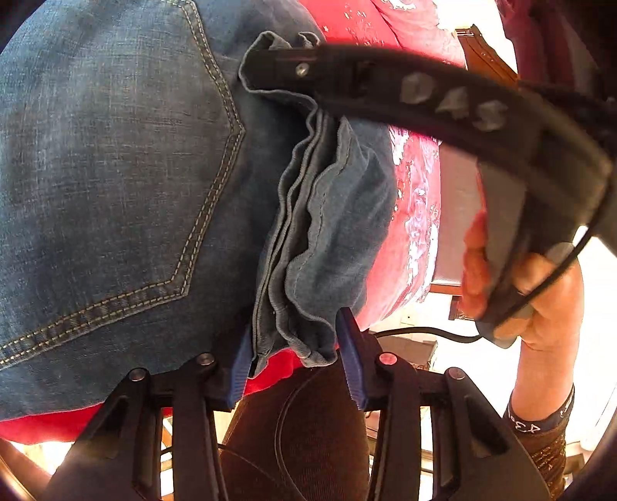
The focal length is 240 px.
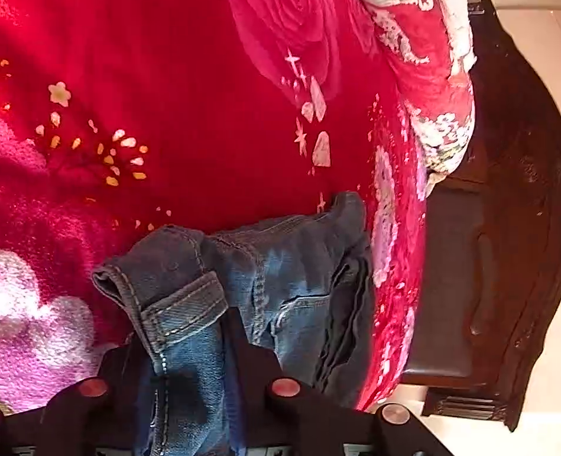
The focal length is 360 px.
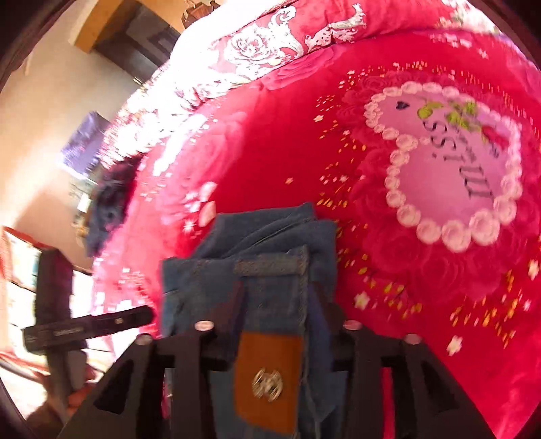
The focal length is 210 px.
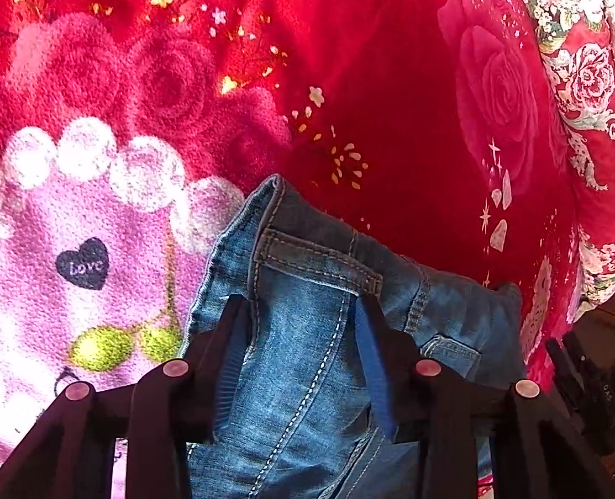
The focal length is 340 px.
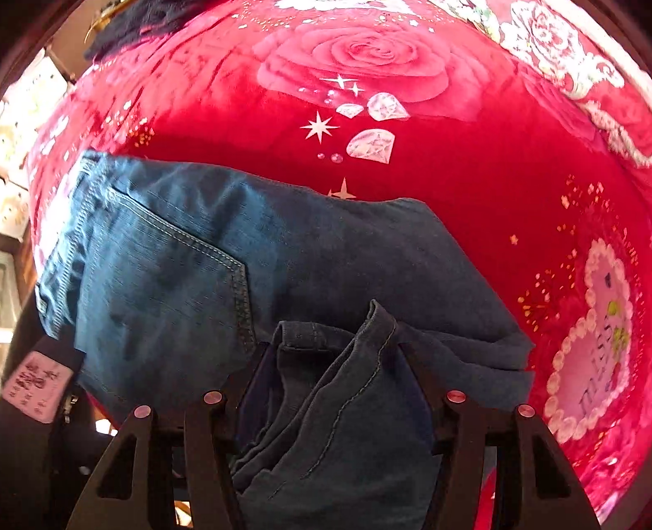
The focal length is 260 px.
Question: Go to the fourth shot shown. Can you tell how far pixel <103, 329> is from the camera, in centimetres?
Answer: 10.2 cm

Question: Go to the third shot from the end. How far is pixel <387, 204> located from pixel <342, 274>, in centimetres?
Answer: 7.3 cm

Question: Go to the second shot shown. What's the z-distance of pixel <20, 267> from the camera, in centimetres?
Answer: 9.6 cm

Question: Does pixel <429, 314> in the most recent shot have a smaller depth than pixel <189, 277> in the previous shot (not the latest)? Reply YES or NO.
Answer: NO

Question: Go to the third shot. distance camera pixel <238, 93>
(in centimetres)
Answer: 41.7 cm

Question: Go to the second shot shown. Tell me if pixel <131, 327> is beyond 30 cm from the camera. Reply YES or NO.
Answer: NO

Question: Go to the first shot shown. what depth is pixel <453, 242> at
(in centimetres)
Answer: 87.7 cm

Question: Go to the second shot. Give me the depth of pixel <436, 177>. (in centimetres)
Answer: 128.1 cm

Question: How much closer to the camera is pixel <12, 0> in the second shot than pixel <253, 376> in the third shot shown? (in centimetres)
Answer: 4.1 cm

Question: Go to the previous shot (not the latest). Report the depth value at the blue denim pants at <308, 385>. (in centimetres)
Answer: 12.2 cm

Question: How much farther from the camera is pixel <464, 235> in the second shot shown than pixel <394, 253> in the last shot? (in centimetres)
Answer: 112.3 cm

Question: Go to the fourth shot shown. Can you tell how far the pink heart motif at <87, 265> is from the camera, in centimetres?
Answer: 9.7 cm

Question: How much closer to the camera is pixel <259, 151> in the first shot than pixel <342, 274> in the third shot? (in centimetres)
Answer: 5.9 cm

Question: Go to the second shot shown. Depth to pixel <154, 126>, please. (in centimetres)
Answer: 15.5 cm

